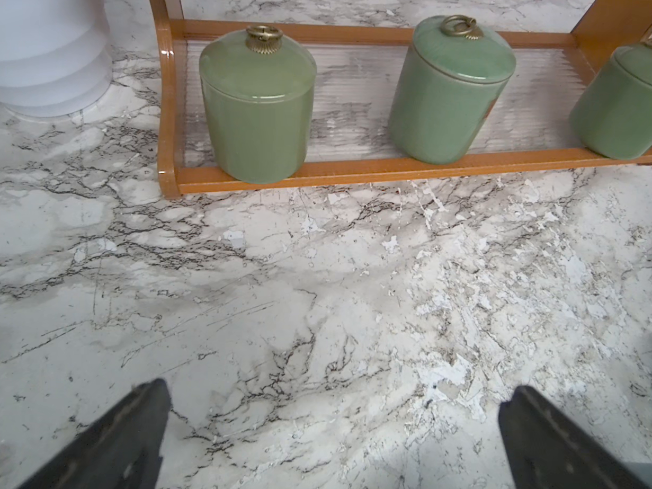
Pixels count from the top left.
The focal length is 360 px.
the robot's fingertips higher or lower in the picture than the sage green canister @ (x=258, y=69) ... lower
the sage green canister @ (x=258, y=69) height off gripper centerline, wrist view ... 5 centimetres up
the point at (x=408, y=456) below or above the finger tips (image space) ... below
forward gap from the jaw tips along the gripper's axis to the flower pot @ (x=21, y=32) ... 18 centimetres
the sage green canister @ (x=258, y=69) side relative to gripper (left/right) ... left
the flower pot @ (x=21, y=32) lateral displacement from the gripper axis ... 20 centimetres left
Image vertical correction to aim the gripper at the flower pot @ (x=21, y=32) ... up
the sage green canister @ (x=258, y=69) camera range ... 22 centimetres
